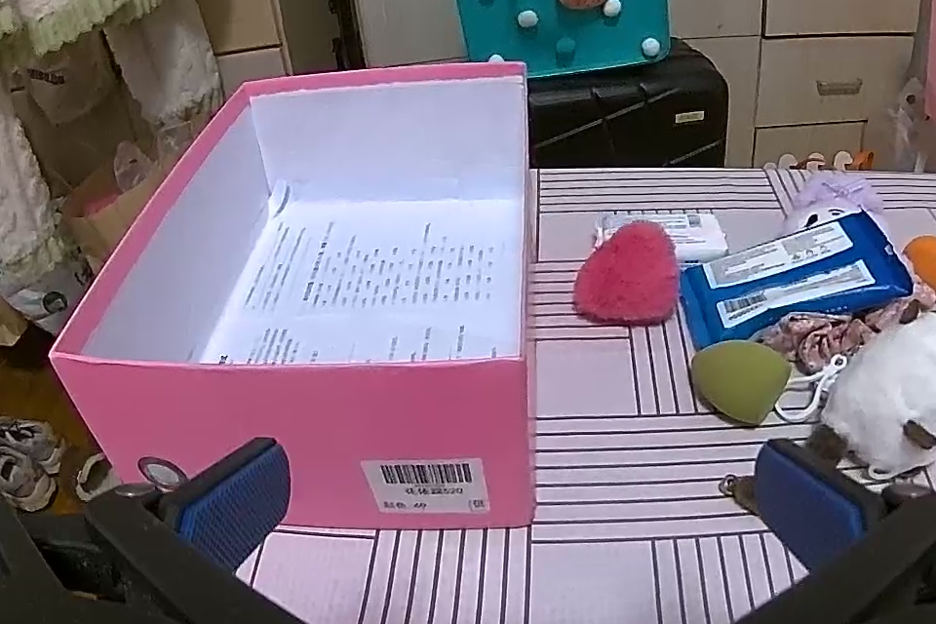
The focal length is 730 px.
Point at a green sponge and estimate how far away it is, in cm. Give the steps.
Position in the image: (741, 383)
Endpoints: (716, 412), (755, 343)
Span in the image = √((755 − 716)² + (412 − 343)²) = 79 px
Actual span ≈ 3.9 cm
Depth = focal length × actual span / span in the image = 730 × 3.9 / 79 = 36.0 cm
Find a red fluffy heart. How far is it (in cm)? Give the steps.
Position in the image: (629, 286)
Endpoints: (624, 326), (629, 222)
Span in the image = √((629 − 624)² + (326 − 222)²) = 104 px
Actual span ≈ 6.0 cm
Depth = focal length × actual span / span in the image = 730 × 6.0 / 104 = 42.1 cm
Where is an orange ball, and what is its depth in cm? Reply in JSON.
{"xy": [928, 259], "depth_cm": 39.7}
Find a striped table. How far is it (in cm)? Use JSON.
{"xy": [653, 552], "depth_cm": 29.5}
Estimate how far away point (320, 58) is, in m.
1.341
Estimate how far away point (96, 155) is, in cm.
125.4
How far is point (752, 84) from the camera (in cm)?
124.0
